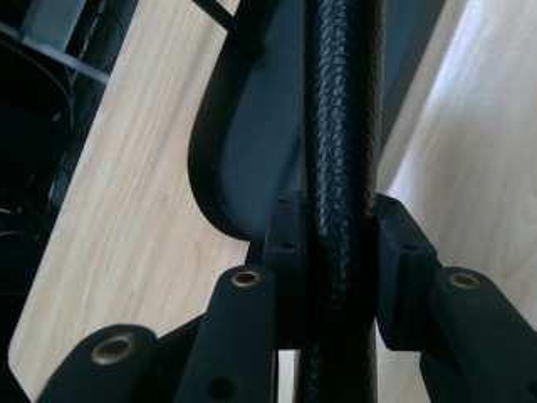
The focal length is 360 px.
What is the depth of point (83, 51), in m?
1.518
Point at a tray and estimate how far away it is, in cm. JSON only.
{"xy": [229, 158], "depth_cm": 31.2}
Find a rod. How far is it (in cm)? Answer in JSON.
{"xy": [343, 126], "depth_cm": 8.8}
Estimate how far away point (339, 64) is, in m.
0.087
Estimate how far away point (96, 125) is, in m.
0.431
